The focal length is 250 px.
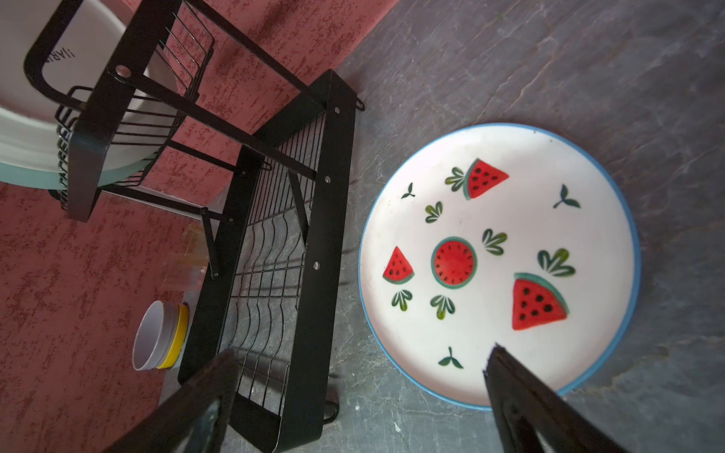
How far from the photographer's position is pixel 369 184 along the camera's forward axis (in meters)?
0.329

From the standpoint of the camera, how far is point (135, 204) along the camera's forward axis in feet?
2.582

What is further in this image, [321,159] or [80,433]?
[80,433]

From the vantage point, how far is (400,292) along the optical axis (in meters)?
0.242

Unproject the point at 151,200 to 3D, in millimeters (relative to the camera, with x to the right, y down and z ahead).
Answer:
(-316, -29, 389)

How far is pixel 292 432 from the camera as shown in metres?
0.219

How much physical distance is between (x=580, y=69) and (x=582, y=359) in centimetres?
19.8

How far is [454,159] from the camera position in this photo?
241mm

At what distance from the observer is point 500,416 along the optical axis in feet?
0.271

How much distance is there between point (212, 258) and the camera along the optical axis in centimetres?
44.0

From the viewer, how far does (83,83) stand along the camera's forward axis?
0.756 ft

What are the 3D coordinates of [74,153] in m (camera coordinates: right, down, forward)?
(-0.184, -0.040, 0.165)

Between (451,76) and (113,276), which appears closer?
(451,76)

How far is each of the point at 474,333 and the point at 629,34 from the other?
0.232 meters

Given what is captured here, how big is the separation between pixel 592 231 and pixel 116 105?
1.049 feet

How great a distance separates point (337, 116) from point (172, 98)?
18.1cm

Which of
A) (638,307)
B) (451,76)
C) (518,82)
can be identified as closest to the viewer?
(638,307)
